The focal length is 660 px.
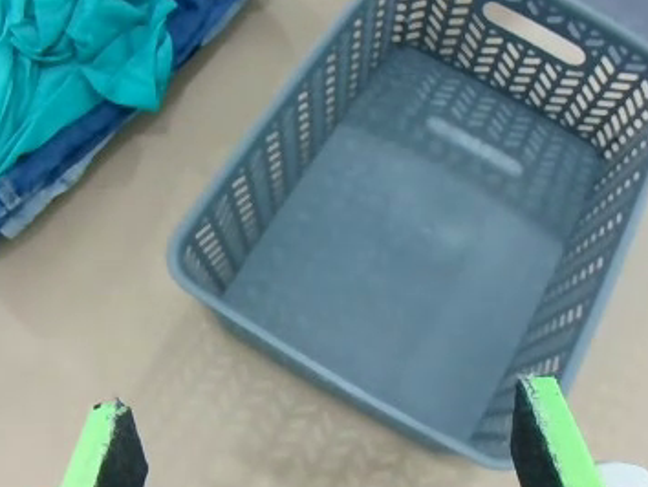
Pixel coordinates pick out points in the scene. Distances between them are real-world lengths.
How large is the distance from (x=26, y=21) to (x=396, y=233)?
0.312 m

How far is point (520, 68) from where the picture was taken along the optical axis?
0.495 meters

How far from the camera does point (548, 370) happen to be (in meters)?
0.361

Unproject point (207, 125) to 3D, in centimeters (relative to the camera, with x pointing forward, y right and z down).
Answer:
(51.8, -9.2, -9.3)

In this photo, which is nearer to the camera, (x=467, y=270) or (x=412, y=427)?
(x=412, y=427)

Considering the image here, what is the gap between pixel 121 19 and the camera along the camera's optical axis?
44.6 centimetres

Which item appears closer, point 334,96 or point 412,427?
point 412,427

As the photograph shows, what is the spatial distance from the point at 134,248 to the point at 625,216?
0.340 m

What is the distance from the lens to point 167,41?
46.9 cm

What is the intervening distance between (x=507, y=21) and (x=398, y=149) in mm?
154

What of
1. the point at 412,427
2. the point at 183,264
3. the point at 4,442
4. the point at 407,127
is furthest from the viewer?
the point at 407,127

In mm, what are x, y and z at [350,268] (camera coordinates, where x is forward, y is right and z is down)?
(477, 19, 18)

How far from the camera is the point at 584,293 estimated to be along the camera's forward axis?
37.9 cm

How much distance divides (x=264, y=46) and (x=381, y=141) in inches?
5.24

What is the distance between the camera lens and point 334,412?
0.446 metres

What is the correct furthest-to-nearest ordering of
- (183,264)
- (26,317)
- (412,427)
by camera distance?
1. (26,317)
2. (183,264)
3. (412,427)

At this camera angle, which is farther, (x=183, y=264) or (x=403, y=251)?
(x=403, y=251)

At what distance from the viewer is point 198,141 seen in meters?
0.512

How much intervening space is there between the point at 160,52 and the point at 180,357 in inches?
8.64

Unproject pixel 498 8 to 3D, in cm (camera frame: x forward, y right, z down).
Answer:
(53.2, 14.8, -20.1)

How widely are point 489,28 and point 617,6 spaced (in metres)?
1.503

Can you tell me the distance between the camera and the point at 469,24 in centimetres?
48.8

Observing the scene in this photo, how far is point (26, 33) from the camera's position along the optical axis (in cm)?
42.8
